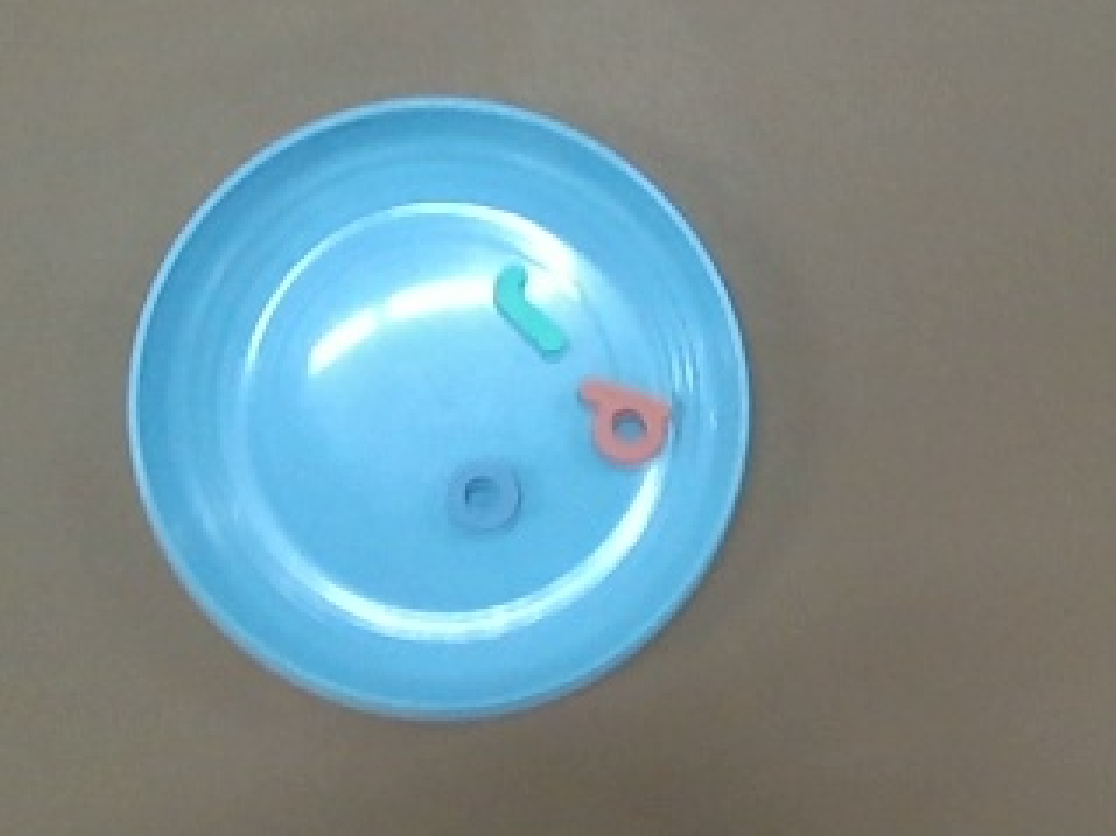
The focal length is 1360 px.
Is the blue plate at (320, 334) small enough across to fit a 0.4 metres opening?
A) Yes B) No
A)
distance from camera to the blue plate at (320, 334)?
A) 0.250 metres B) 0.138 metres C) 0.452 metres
C)
